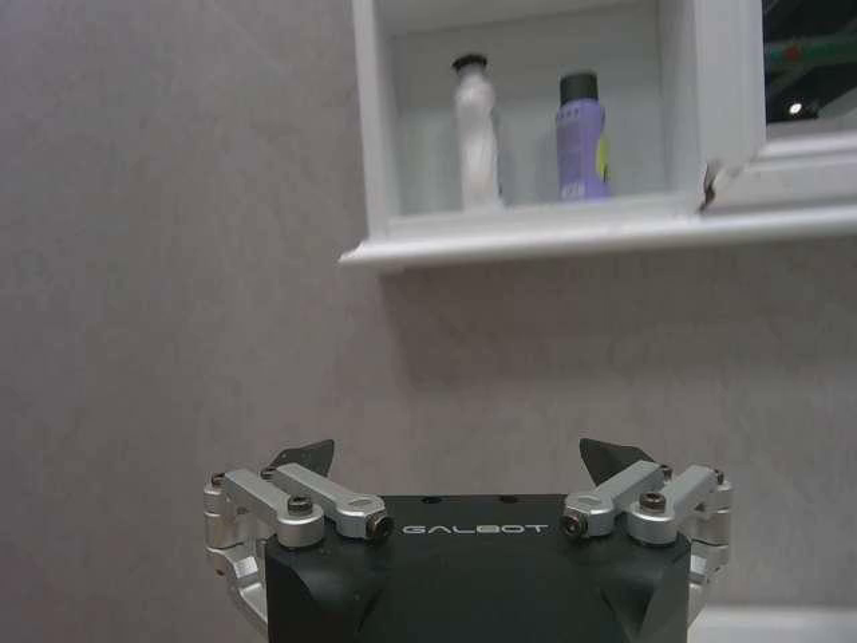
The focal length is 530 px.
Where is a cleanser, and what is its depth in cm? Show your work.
Position in the image: (478, 131)
Opposite edges: (457, 132), (496, 130)
Size in the image = √((496 - 457)² + (132 - 130)²) = 39 px
Physical size ≈ 3.5 cm
Depth = focal length × physical size / size in the image = 530 × 3.5 / 39 = 47.6 cm
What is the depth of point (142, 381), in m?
0.62
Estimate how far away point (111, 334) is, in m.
0.62
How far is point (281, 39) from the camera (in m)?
0.57
